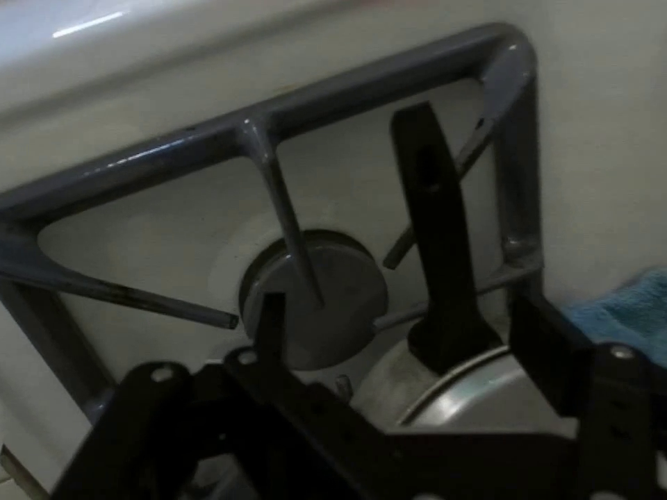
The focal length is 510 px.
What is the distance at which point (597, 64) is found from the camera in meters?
0.26

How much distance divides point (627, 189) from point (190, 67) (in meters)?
0.25

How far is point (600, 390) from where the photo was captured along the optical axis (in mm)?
101

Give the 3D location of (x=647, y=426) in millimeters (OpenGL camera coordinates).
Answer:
(54, -30, -91)

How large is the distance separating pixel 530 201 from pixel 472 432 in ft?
0.69

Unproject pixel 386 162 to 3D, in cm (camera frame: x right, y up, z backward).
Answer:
(2.7, 4.5, -26.8)

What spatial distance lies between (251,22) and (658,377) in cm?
18.3

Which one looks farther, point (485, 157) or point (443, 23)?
point (485, 157)

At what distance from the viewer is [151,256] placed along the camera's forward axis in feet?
0.86

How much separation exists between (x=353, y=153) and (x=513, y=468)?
194 mm

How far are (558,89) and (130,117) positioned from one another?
8.12 inches

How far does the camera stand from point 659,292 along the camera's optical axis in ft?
1.08

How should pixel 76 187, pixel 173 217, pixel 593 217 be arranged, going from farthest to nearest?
pixel 593 217, pixel 173 217, pixel 76 187

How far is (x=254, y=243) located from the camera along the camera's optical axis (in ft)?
0.90

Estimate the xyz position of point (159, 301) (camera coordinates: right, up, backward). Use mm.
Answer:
(-77, -23, -220)

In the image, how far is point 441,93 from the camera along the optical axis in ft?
0.81

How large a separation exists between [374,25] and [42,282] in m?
0.18

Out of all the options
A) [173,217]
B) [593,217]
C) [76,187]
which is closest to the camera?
[76,187]

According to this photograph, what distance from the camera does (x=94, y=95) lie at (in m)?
0.20

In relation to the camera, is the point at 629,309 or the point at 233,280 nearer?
the point at 233,280

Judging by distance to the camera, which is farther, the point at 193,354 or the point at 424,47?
the point at 193,354

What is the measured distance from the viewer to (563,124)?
273 mm

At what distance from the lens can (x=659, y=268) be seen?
0.34 metres
